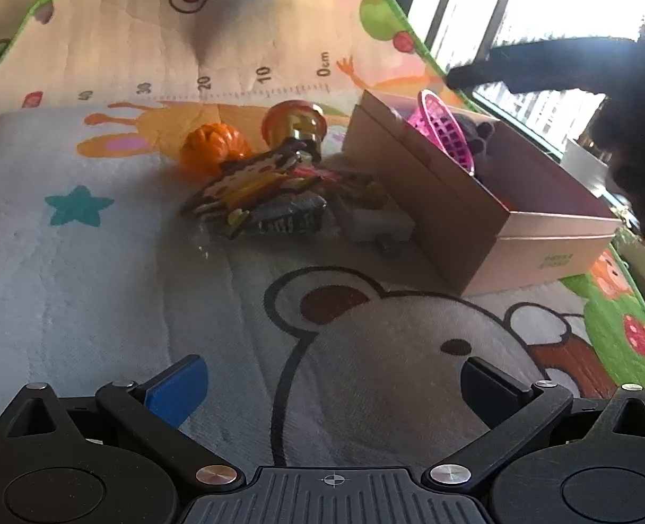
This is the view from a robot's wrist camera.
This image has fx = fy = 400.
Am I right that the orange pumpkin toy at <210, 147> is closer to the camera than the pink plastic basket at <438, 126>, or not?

Yes

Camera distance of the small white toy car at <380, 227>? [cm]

26.9 cm

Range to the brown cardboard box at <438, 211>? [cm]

26.2 cm

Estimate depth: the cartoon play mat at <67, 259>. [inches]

7.2 in

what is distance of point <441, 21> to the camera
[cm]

281.3 cm

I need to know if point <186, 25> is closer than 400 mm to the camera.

No

